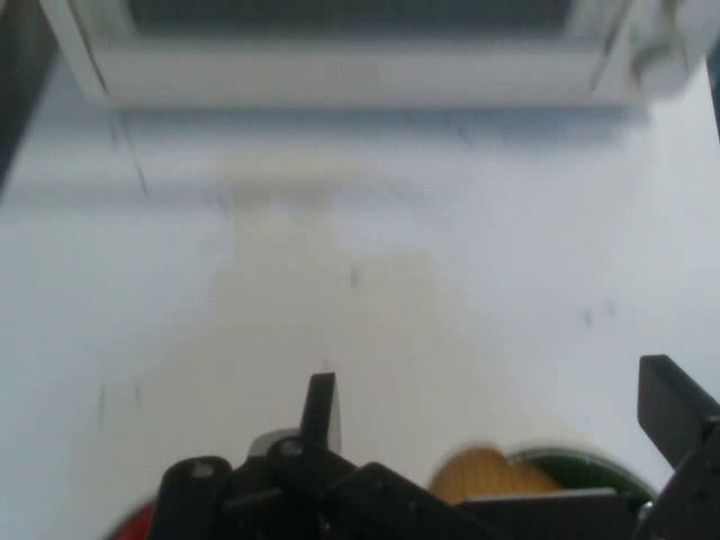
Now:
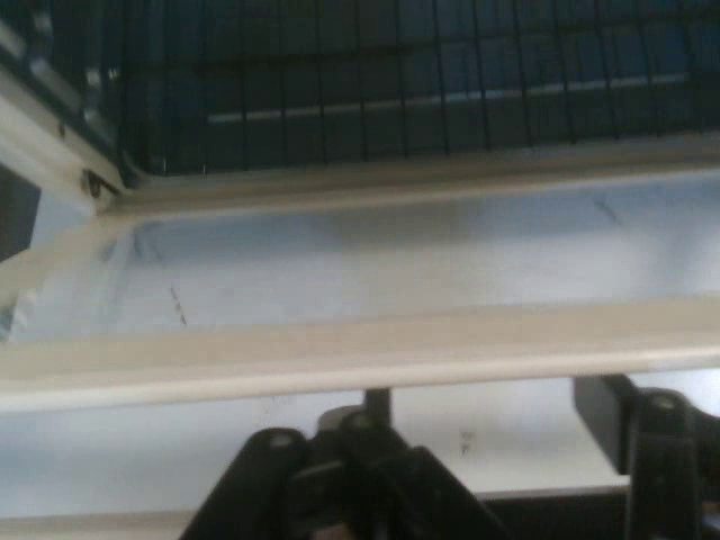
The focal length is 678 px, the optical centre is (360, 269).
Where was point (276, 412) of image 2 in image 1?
[200, 249]
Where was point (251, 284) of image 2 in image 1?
[191, 161]
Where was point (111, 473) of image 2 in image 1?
[57, 283]
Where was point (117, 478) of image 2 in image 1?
[61, 288]
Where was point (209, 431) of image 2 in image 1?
[144, 258]
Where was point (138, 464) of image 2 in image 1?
[81, 278]
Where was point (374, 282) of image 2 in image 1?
[287, 168]
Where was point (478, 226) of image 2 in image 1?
[369, 139]
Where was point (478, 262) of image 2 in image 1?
[367, 162]
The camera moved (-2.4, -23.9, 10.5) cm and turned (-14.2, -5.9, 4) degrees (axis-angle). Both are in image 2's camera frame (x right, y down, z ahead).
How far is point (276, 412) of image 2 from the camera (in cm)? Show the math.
Match in image 1: (200, 249)
Lens distortion: small
With the camera's turn undone = (200, 249) rotated by (14.2, 5.9, -4) degrees = (261, 87)
Disparity in y = 87 - 412 = -325 px
Pixels from centre = 87 - 269 = -182 px
Depth = (focal length * move down - pixels from centre * move ahead) / disparity = (678 * (-23.9) - (-182) * 10.5) / (-325) = (-16204.2 - (-1911)) / (-325) = -14293.2 / (-325) = 44.0 cm
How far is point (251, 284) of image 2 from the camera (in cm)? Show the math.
Match in image 1: (191, 161)
Lens distortion: small
With the camera's turn undone = (191, 161) rotated by (14.2, 5.9, -4) degrees = (241, -7)
Disparity in y = -7 - 284 = -291 px
Pixels from centre = -7 - 269 = -276 px
Depth = (focal length * move down - pixels from centre * move ahead) / disparity = (678 * (-23.9) - (-276) * 10.5) / (-291) = (-16204.2 - (-2898)) / (-291) = -13306.2 / (-291) = 45.7 cm
